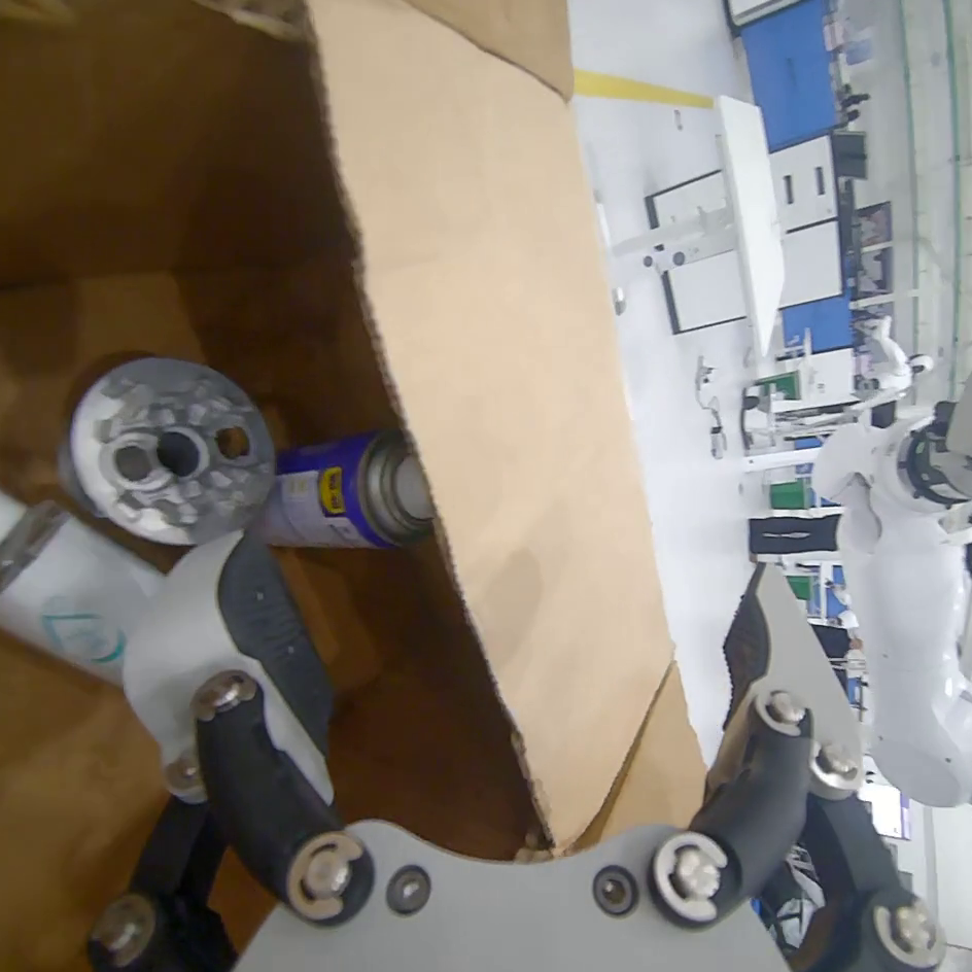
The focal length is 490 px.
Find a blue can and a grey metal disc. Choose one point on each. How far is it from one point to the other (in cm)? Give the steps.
Blue can: at (349, 502), depth ≈ 17.7 cm
Grey metal disc: at (169, 463), depth ≈ 16.8 cm
Difference in the image plane ≈ 6.3 cm
Depth difference = 17.7 - 16.8 = 0.9 cm
Distance = √(difference in the image plane² + depth difference²) = √(6.3² + 0.9²) = 6.4 cm
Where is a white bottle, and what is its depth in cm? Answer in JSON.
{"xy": [21, 573], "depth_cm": 13.6}
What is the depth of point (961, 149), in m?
4.359
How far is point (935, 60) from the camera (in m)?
4.076
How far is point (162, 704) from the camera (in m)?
0.086
